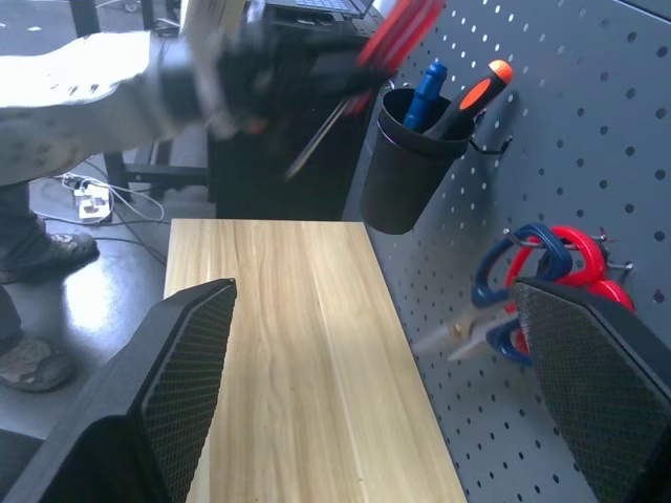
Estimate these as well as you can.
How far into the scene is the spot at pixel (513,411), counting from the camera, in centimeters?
Around 33.0 cm.
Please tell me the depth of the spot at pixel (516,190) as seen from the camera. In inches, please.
Around 12.9 in.
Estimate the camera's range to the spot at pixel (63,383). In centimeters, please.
Around 100.4 cm.
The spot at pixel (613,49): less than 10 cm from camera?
No.
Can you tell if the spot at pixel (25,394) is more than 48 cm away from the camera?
Yes.
